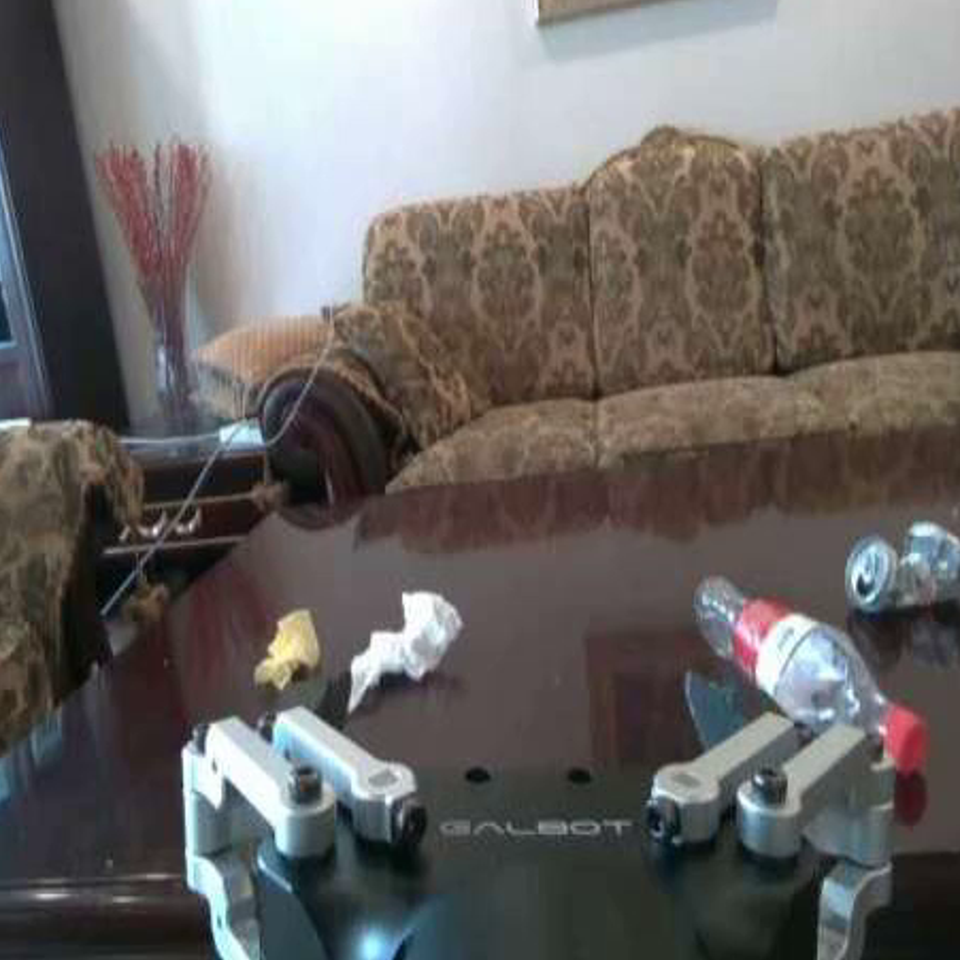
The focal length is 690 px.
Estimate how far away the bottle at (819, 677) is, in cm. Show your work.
Real span ≈ 20.7 cm
Edge pixels: (696, 616), (926, 731)
Span in pixels = √((926 − 696)² + (731 − 616)²) = 257 px
Depth = focal length × real span ÷ span in pixels = 690 × 20.7 ÷ 257 = 55.6 cm
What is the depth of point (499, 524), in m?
1.041
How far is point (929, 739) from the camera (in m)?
0.484
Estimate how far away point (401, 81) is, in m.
2.439
